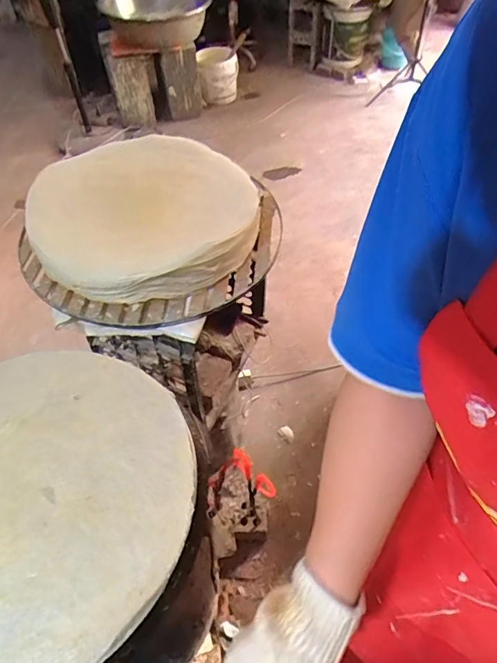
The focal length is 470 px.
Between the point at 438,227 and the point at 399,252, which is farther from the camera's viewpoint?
the point at 399,252

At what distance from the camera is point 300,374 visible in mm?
1678

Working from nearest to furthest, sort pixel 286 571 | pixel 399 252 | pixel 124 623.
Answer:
pixel 399 252 → pixel 124 623 → pixel 286 571

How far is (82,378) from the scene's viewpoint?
59.8 centimetres

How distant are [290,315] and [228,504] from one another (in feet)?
2.721

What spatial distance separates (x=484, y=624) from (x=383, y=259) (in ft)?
1.098

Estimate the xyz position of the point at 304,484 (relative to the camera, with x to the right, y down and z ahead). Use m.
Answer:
(0.167, 0.453, 1.394)

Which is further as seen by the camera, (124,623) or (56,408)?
(56,408)

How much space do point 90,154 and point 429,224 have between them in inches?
31.41

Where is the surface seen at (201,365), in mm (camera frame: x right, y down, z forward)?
(-113, 83, 1140)

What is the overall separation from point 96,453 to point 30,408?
0.114m

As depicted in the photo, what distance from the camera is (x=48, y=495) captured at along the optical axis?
0.501 meters

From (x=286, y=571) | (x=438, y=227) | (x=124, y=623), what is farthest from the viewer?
(x=286, y=571)

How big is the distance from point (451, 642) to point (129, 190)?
0.791 metres

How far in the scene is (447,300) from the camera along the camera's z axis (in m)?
0.286

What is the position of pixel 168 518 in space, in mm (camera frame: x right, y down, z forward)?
(-83, 193, 487)

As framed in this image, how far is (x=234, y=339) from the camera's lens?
121.9 centimetres

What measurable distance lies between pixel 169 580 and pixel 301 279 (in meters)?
1.757

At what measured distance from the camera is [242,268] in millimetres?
805

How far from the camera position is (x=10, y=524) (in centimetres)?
48.3

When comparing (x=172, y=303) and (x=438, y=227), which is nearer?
(x=438, y=227)

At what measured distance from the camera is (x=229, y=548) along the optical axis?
2.605ft

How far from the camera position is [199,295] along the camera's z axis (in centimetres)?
77.2
